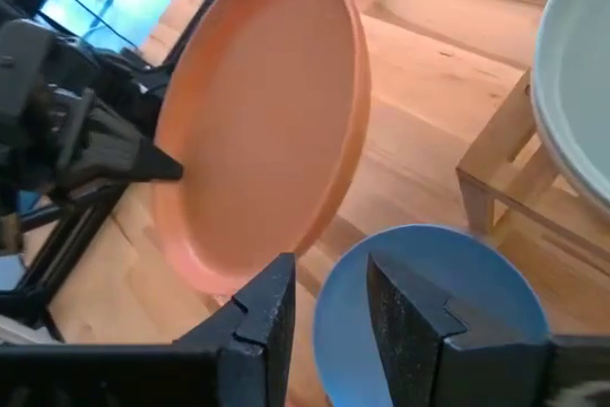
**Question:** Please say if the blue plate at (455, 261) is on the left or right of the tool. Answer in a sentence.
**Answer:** To line up with the blue plate at (455, 261), the gripper must shift right.

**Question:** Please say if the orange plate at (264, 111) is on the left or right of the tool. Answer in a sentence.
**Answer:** To line up with the orange plate at (264, 111), the gripper must shift left.

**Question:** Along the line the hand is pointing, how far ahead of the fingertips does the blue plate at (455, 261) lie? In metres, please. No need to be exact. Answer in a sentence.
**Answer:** Along the tool axis, the blue plate at (455, 261) sits beyond the tool tip by 0.20 metres.

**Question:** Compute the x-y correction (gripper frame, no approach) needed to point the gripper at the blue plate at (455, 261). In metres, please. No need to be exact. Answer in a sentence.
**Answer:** Aligning the claw with the blue plate at (455, 261) in the gripper's own frame takes 0.13 metres to the right and 0.11 metres down.

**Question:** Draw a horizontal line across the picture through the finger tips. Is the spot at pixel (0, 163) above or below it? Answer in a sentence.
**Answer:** The spot at pixel (0, 163) appears above the finger tips in the picture.

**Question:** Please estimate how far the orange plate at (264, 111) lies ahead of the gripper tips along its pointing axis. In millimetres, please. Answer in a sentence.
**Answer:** The gripper's remaining advance to be level with the orange plate at (264, 111) is 128 millimetres.

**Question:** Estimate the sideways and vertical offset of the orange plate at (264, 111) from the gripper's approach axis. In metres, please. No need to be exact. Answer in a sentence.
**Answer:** In the gripper's own frame, pointing the fingers straight at the orange plate at (264, 111) calls for a shift of 0.03 metres to the left and 0.03 metres up.

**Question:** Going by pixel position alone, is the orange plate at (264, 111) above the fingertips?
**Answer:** Yes.

